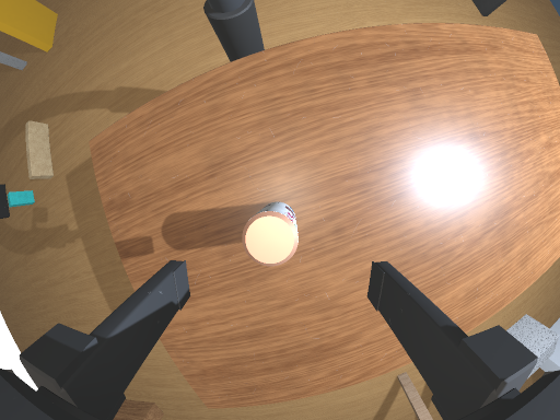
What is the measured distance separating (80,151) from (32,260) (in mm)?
1275

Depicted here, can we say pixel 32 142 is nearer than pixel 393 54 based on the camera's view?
No

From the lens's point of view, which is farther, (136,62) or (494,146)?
(136,62)

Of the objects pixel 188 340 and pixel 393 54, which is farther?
pixel 188 340

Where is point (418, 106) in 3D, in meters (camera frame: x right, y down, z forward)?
(0.227, -0.169, 0.321)

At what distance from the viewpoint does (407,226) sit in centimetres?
34.2

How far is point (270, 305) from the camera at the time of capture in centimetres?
36.5

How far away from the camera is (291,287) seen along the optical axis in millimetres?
360

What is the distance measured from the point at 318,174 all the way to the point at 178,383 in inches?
71.88

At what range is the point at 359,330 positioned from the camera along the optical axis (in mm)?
364

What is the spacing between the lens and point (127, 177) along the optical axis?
355 mm

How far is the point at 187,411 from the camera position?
53.44 inches

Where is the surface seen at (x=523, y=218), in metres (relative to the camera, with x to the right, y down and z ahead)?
(0.530, 0.018, 0.326)

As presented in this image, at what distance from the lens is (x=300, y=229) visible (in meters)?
0.350

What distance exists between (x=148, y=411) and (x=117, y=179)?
82.20 inches

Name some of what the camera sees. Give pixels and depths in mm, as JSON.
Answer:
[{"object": "can", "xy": [271, 235], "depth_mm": 216}]

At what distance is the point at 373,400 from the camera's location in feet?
4.155

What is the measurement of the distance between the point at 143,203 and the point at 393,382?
182.3 cm
